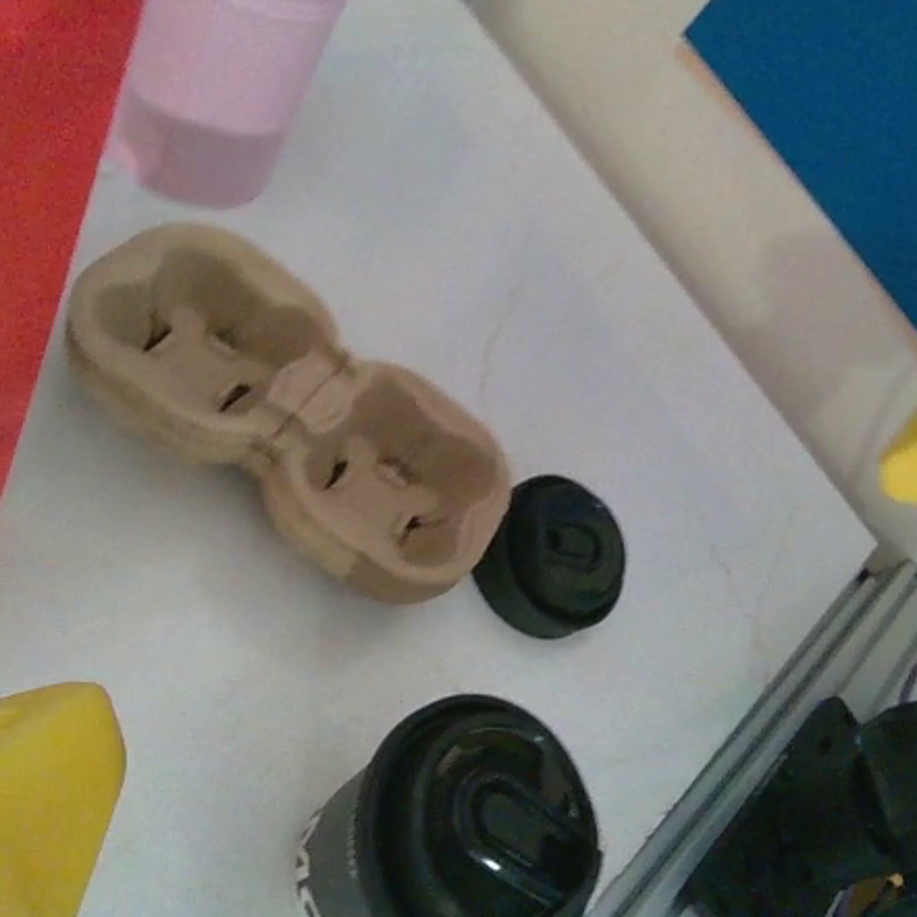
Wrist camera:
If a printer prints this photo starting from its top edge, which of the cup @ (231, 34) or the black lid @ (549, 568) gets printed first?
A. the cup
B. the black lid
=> A
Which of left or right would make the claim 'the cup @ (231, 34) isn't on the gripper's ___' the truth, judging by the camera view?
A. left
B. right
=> B
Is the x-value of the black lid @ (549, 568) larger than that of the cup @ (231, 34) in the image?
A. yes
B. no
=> A
